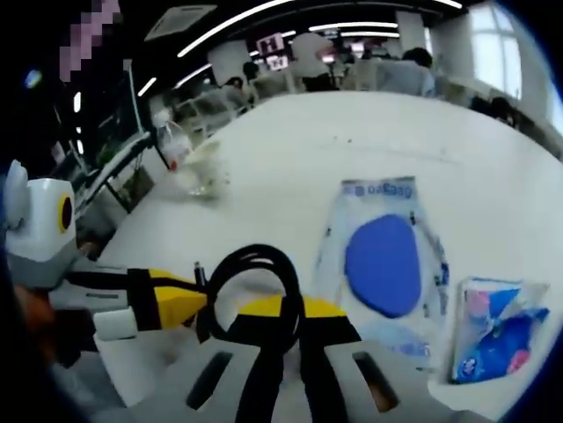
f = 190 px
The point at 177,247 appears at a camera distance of 9.6in.
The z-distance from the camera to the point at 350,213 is 8.0in.
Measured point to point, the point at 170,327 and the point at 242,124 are 26.0in apart.
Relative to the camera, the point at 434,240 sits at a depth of 6.1in.
